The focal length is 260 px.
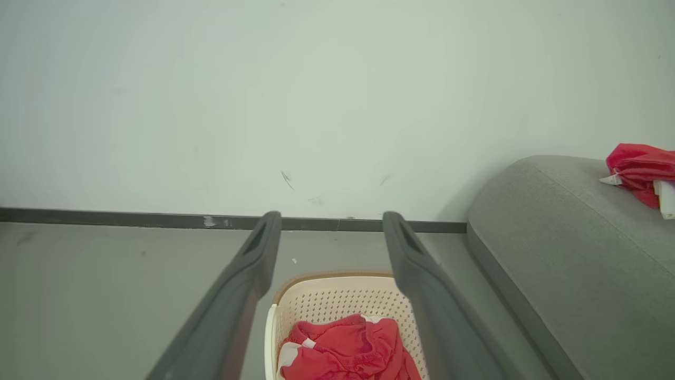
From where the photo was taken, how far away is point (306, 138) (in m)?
0.580

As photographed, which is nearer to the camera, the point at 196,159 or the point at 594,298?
the point at 594,298

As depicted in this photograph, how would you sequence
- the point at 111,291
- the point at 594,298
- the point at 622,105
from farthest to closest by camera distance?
the point at 622,105 → the point at 111,291 → the point at 594,298

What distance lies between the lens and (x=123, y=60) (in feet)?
1.440

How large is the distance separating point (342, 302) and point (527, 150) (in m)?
0.610

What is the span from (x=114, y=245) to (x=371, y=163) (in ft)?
2.133

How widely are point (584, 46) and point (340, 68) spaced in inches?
20.52

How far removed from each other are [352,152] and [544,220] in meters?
0.422

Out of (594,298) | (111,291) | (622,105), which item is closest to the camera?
(594,298)

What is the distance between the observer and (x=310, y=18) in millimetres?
440

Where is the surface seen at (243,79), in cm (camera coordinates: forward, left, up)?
(48.7, 17.5, 19.7)

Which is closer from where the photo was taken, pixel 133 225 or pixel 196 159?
pixel 196 159

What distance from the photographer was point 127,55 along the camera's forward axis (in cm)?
43.6

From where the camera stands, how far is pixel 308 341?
18.47 inches

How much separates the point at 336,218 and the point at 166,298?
17.18 inches

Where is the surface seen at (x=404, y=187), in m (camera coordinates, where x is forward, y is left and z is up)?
(0.706, -0.186, -0.011)

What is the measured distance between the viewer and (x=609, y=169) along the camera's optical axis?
0.486m

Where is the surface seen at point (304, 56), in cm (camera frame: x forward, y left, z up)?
(47.5, 6.0, 23.5)

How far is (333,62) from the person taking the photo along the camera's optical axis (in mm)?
488

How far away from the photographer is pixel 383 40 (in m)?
0.475

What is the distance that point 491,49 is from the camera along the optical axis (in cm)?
50.5

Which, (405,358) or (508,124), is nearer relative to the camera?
(405,358)

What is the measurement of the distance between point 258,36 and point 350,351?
23.38 inches
